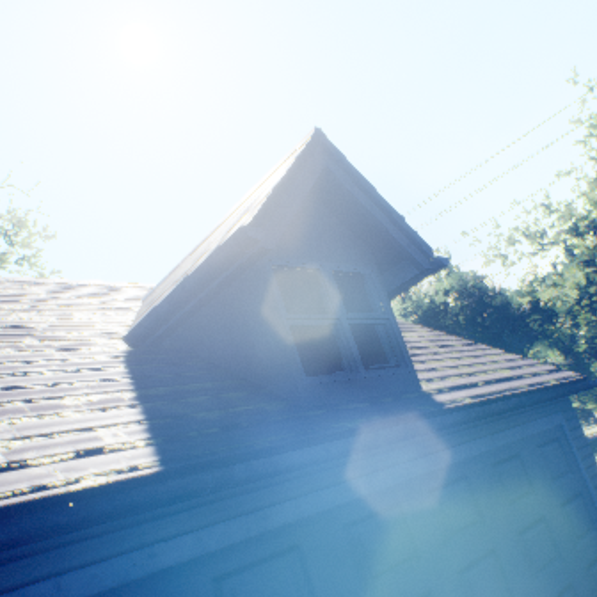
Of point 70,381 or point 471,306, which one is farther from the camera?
point 471,306

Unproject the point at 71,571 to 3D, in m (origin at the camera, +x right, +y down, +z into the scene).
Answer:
(-1.38, 1.69, 3.41)

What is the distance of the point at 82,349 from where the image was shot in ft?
21.0

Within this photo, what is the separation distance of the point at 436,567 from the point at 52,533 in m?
3.93

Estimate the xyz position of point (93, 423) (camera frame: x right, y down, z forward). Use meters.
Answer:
(-1.57, 0.99, 4.43)

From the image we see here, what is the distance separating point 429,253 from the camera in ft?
24.7

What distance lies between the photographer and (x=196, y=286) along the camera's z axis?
585 cm

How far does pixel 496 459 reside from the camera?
282 inches

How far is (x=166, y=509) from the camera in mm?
3978

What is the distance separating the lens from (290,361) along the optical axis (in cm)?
579

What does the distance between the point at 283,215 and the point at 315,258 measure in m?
1.05

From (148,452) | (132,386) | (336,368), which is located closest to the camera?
(148,452)

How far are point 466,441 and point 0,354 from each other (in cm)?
525

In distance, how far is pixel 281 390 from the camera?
19.2 ft

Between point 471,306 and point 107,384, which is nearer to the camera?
point 107,384

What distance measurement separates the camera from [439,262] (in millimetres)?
7518

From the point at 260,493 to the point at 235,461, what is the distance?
18.5 inches

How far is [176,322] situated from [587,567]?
21.7 feet

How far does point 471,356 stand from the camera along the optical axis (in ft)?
32.3

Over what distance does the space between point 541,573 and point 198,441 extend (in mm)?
5067

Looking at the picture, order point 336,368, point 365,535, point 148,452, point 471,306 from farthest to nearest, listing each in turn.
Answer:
point 471,306, point 336,368, point 365,535, point 148,452

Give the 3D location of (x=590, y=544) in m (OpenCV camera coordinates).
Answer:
(4.38, 3.69, 7.78)

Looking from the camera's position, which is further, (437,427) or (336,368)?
(336,368)
